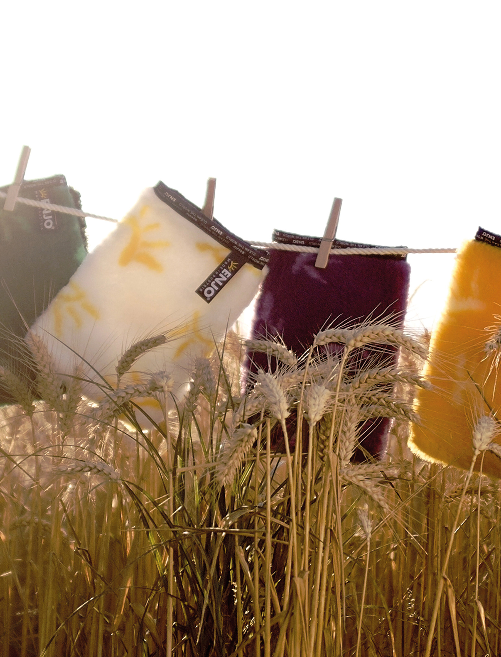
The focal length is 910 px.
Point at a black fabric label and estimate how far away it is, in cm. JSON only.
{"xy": [317, 243], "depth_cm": 95.2}
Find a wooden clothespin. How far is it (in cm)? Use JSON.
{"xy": [329, 235], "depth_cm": 94.7}
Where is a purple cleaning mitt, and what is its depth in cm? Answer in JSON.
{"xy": [331, 306], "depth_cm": 93.6}
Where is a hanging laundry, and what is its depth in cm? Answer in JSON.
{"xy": [152, 296], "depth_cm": 93.0}
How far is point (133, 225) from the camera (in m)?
0.93
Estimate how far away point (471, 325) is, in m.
0.89
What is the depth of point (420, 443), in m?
0.91
